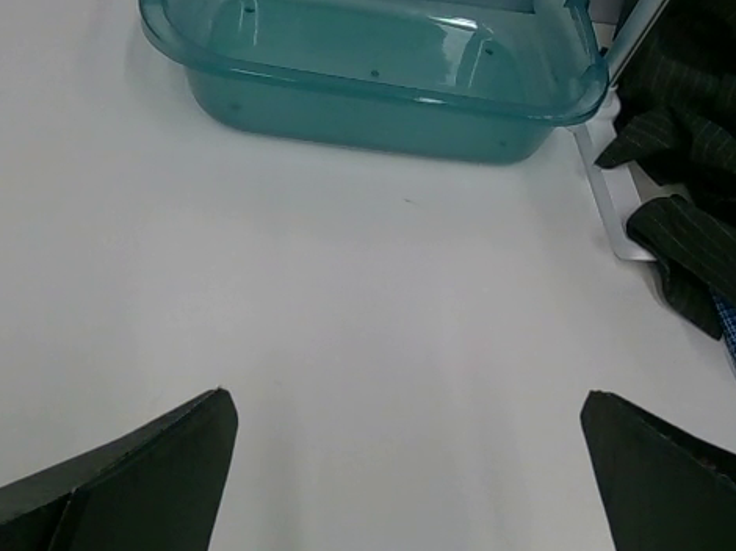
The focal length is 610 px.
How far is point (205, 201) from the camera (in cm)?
45.2
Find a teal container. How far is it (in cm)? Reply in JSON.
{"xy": [428, 52], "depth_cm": 59.3}
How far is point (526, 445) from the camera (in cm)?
41.5
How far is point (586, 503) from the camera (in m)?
0.404
